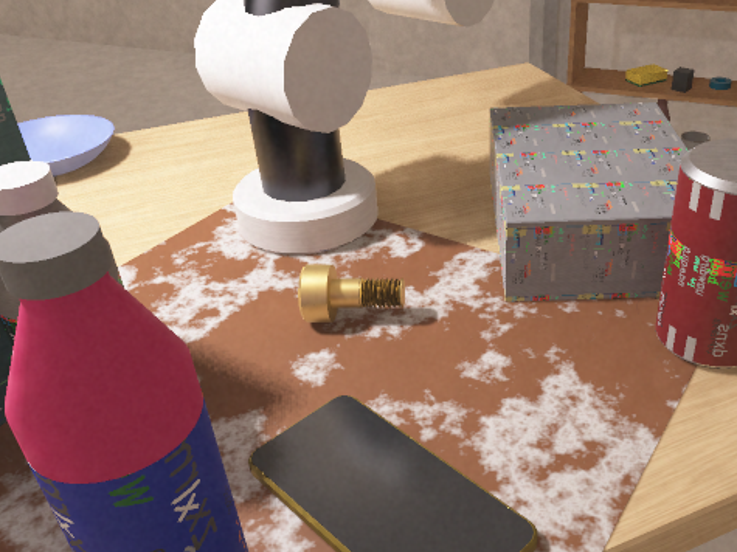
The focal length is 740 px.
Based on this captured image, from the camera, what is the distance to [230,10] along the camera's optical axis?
1.735 feet

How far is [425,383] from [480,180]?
0.271 meters

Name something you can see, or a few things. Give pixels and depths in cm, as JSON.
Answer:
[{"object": "bolt", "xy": [343, 293], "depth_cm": 48.3}, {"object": "can", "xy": [728, 250], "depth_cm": 37.5}, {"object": "box", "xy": [582, 199], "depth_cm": 48.0}]

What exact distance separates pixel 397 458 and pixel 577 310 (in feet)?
0.572

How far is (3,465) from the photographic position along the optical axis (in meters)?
0.421

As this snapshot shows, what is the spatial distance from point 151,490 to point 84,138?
1.971 ft

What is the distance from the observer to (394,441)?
39.2 centimetres

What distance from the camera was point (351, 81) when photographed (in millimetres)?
535

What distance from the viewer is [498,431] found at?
0.400 meters

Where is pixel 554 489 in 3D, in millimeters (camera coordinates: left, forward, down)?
(-93, 363, 107)

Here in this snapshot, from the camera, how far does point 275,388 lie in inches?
17.70

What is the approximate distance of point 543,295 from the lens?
0.492 meters

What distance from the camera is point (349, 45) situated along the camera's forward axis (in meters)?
0.523

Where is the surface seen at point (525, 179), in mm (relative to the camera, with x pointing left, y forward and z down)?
(-110, 511, -68)
